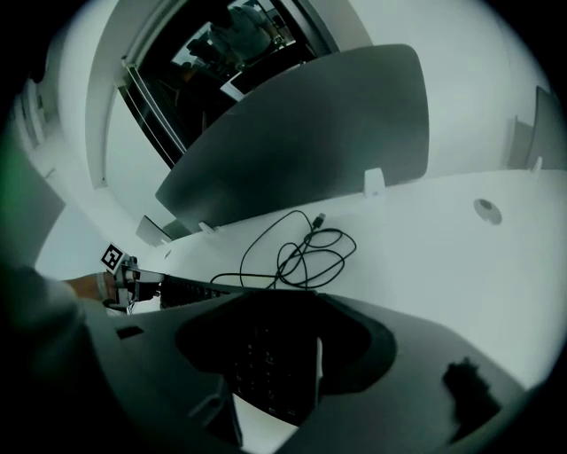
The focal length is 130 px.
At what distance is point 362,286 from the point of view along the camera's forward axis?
0.515ft

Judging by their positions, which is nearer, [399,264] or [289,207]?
[399,264]

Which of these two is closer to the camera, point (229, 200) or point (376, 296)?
point (376, 296)

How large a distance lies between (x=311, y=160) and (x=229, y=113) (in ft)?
0.559

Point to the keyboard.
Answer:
[186, 290]

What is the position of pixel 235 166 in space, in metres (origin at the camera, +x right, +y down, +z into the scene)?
(-0.108, -0.133, 0.268)

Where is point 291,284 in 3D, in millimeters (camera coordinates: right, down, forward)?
(11, 91, 203)

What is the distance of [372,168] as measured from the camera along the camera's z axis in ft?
0.697

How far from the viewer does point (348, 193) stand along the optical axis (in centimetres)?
27.2

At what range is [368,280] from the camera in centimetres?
15.8

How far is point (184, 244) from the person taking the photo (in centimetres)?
57.2

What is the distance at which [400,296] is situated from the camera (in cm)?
12.4

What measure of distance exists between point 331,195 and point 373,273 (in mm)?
184

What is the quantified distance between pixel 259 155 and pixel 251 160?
0.021m

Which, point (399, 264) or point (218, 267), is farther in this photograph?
point (218, 267)

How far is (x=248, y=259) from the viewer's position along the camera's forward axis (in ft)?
0.961

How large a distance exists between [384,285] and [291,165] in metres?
0.251

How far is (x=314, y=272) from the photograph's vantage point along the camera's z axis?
202 mm
